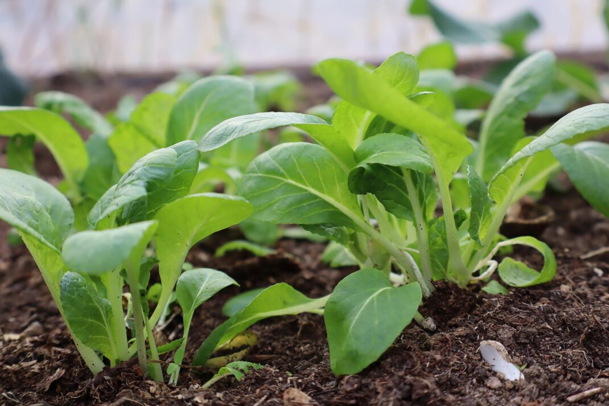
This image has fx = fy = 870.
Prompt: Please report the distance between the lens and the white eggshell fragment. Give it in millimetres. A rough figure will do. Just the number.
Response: 357

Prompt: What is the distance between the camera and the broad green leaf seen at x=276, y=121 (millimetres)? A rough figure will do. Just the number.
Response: 340

